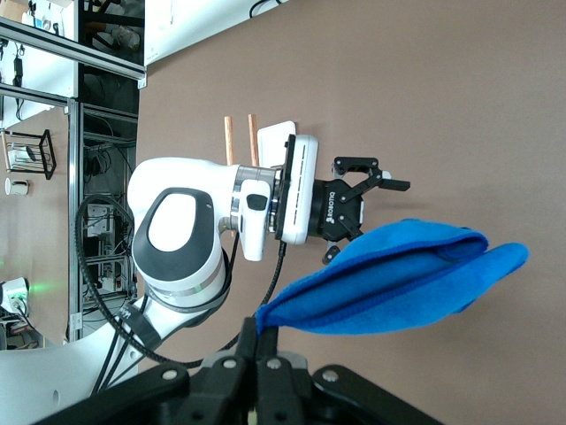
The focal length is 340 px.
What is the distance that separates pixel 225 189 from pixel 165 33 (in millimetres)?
909

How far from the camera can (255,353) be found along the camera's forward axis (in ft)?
0.419

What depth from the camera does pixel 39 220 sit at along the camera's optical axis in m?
2.021

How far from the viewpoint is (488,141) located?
52.2 cm

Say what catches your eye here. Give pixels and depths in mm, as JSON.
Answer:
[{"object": "towel", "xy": [398, 274], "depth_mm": 188}]

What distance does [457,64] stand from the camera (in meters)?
0.550

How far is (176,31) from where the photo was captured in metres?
1.043

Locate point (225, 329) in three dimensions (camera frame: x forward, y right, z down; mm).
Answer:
(907, -157, 308)

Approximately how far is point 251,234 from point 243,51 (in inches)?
24.42

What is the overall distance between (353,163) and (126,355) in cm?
39.6

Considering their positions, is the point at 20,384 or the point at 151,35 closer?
the point at 20,384

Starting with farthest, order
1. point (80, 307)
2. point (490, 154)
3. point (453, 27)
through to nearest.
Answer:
point (80, 307) > point (453, 27) > point (490, 154)

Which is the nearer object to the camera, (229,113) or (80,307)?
(229,113)

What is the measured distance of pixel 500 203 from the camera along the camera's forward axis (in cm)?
51.2

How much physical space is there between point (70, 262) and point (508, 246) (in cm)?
201.5

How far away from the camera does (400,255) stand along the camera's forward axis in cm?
19.3

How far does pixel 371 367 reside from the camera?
0.644m

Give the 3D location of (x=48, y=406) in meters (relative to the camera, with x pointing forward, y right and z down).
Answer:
(0.384, -0.268, 0.218)
